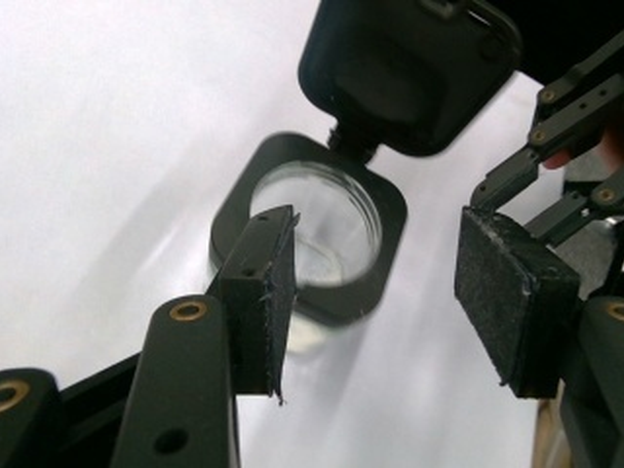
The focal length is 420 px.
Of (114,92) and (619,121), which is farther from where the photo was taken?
(114,92)

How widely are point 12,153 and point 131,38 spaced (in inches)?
4.36

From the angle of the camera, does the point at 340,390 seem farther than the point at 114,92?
No

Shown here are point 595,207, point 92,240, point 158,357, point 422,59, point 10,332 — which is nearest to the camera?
point 158,357

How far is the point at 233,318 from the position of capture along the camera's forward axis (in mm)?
77

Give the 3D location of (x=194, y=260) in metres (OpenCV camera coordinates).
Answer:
(-0.065, 0.015, 0.240)

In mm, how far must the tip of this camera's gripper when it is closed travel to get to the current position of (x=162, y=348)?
62

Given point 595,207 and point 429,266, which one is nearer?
point 595,207

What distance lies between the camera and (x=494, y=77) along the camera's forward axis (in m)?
0.144

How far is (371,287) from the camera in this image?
0.550 ft

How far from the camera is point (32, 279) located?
8.42 inches

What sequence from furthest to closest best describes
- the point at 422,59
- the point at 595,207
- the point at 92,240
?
the point at 92,240 → the point at 595,207 → the point at 422,59

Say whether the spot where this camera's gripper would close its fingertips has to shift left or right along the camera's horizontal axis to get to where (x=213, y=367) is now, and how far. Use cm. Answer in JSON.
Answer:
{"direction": "left", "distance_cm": 3.0}

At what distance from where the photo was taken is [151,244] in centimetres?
23.7

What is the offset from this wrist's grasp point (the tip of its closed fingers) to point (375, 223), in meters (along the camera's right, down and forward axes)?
(0.012, -0.007, 0.075)

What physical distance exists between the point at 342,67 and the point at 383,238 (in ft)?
0.234

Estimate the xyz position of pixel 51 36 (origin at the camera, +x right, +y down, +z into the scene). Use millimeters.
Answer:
(-163, -125, 274)

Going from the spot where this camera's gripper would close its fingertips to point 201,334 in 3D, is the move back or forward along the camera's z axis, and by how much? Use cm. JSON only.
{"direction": "back", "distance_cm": 4.2}

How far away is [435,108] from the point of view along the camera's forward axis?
16.2cm

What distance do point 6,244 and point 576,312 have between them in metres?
0.246

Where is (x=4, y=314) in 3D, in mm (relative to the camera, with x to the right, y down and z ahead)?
(-143, 38, 205)

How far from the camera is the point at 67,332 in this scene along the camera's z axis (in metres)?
0.208

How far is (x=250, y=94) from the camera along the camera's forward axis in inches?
11.75

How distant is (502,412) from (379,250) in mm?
155

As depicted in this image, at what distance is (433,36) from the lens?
0.467ft

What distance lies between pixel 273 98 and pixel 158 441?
280mm

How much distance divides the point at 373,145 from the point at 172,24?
0.202m
